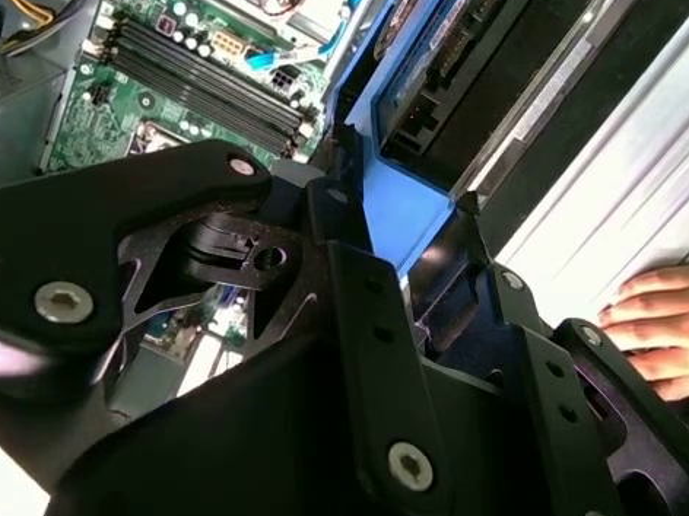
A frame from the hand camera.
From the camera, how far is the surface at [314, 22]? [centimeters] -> 36.5cm.
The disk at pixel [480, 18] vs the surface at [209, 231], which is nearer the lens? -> The surface at [209, 231].
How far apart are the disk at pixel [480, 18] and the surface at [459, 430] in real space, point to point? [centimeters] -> 9.9cm.
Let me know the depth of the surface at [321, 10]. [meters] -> 0.361m.
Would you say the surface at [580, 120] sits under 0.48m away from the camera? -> Yes.
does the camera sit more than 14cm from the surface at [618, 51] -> Yes.
